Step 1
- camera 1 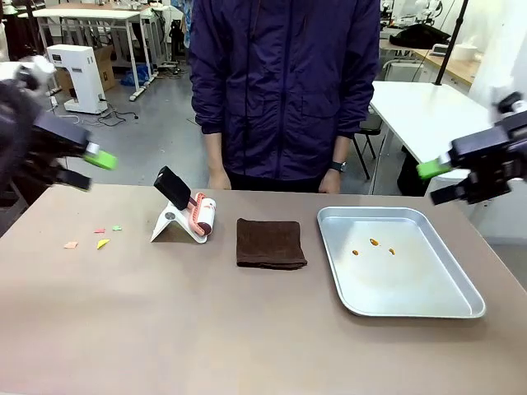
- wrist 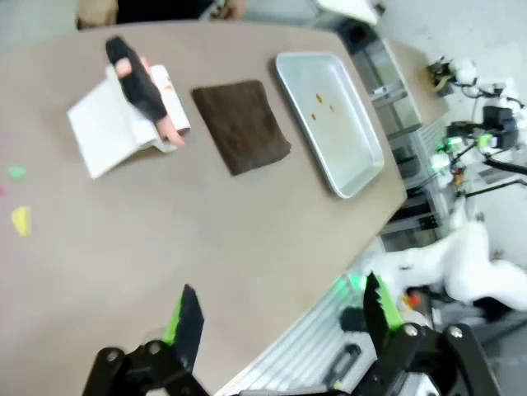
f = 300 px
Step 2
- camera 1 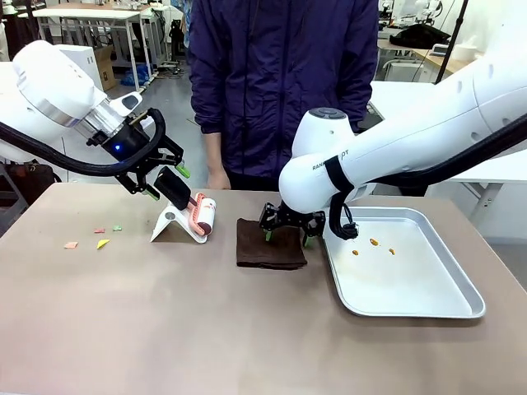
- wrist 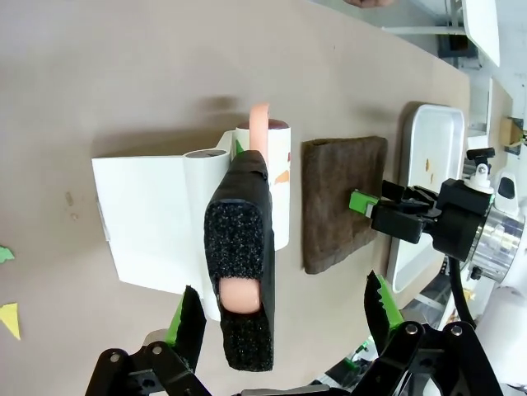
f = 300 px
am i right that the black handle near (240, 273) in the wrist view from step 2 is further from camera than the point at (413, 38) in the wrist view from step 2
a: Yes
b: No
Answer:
b
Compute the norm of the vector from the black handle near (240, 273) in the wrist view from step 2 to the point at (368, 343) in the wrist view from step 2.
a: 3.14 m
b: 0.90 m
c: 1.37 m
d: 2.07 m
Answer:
b
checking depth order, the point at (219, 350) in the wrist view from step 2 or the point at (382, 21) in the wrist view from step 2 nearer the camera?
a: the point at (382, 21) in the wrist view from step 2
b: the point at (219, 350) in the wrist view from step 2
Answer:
b
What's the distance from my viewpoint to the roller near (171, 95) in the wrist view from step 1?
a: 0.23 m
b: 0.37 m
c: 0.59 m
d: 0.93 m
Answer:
b
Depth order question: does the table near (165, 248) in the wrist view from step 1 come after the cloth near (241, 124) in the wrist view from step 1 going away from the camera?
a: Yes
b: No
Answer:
b
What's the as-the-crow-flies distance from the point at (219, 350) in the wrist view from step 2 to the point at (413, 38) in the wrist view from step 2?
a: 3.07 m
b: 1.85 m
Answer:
a
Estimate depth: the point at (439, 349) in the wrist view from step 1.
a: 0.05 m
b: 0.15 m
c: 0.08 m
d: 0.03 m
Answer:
c
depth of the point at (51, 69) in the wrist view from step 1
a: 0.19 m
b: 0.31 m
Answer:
b
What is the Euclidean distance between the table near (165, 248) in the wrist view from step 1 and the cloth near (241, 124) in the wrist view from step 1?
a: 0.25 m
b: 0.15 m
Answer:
a
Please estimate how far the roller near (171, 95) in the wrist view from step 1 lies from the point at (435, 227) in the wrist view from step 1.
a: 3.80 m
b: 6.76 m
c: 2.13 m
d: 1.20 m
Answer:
c
